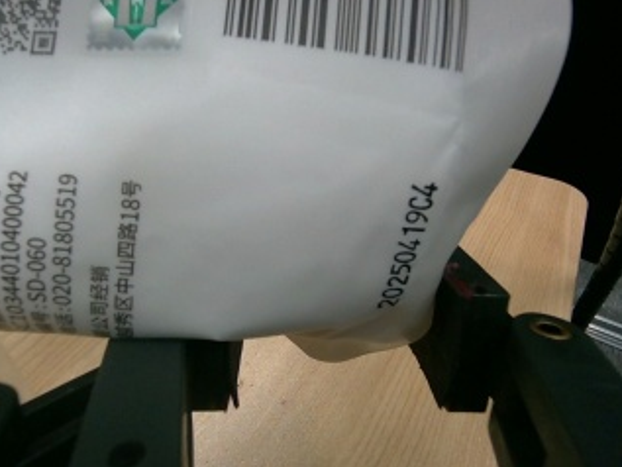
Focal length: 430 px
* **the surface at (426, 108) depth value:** 6 cm.
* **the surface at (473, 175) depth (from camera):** 7 cm.
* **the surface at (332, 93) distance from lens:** 6 cm.
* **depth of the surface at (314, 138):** 6 cm.
